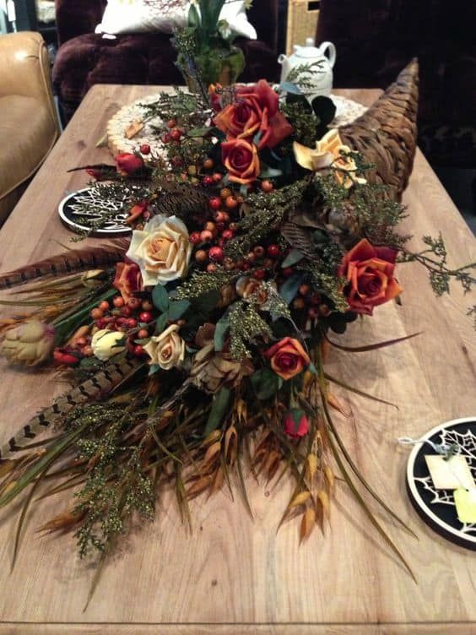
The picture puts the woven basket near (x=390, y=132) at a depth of 1.70 meters.
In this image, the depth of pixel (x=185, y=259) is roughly 1.40 meters.
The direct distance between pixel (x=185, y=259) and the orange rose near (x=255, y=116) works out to 0.24 meters.
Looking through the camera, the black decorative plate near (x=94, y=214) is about 1.77 meters away.
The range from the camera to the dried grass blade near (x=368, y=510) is 1.29 meters.
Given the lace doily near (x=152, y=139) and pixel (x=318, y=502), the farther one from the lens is the lace doily near (x=152, y=139).
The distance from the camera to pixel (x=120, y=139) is 2.09 meters.
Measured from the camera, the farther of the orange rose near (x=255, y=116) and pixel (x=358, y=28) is pixel (x=358, y=28).
